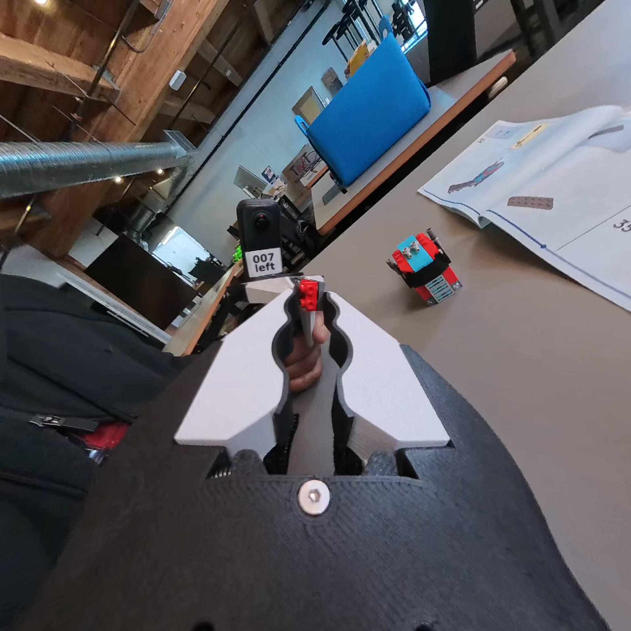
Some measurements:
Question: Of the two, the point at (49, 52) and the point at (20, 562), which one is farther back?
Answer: the point at (49, 52)

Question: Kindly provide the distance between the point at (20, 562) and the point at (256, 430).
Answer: 212 millimetres

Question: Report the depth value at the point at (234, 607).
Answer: 38 millimetres

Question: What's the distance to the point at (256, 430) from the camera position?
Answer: 67 millimetres

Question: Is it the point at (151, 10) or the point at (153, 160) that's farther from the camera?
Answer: the point at (153, 160)

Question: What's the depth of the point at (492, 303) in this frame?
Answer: 197 millimetres

